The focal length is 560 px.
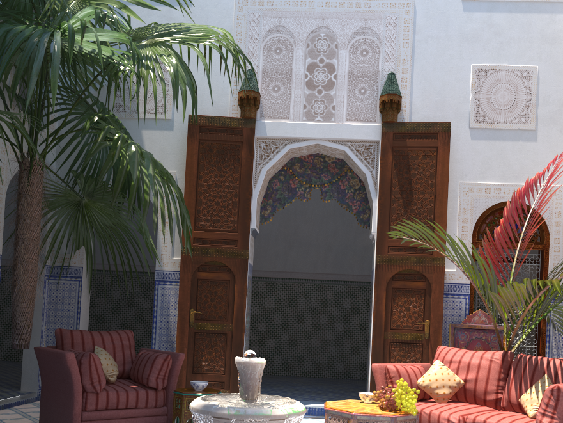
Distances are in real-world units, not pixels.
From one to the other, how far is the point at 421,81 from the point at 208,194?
2.07 m

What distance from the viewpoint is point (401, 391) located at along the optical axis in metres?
2.93

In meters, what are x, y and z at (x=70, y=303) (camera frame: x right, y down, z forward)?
(-1.85, 0.80, 4.92)

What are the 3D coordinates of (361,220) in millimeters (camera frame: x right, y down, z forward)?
(727, 83, 5143)

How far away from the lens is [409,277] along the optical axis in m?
4.64

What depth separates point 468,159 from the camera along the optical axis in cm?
489

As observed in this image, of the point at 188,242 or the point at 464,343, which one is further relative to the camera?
the point at 464,343

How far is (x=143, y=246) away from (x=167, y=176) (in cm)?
410

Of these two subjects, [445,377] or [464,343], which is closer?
[445,377]

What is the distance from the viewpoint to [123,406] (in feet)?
11.1

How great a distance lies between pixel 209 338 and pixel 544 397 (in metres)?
2.79

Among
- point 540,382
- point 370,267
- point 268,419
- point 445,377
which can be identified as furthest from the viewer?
point 370,267

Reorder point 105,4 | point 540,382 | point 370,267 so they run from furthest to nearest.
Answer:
1. point 370,267
2. point 105,4
3. point 540,382

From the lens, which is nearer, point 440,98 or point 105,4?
point 105,4

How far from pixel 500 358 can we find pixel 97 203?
3323 mm

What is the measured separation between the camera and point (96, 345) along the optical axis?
372cm

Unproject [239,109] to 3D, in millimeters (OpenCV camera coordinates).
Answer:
(-360, -869, 5142)

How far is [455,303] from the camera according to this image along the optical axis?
4.65m

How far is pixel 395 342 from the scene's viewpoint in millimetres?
4554

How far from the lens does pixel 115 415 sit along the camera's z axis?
3333 millimetres

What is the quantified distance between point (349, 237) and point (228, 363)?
11.2ft

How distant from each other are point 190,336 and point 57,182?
1.84 m

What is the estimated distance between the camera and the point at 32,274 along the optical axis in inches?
148
